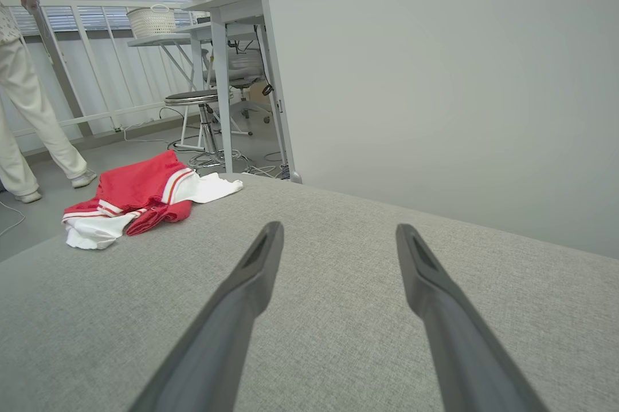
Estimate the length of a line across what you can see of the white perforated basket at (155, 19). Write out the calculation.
Actual size ≈ 25.8 cm
Endpoints: (130, 24), (173, 16)
Apparent size = √((173 - 130)² + (24 - 16)²) = 44 px
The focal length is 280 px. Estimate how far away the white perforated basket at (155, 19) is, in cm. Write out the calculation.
Depth = focal length · actual size / apparent size = 280 · 25.8 / 44 = 164.2 cm
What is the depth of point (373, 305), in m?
0.235
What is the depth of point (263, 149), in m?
2.028
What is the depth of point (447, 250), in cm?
29.7
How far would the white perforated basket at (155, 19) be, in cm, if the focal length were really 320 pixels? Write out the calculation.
Depth = focal length · actual size / apparent size = 320 · 25.8 / 44 = 187.6 cm
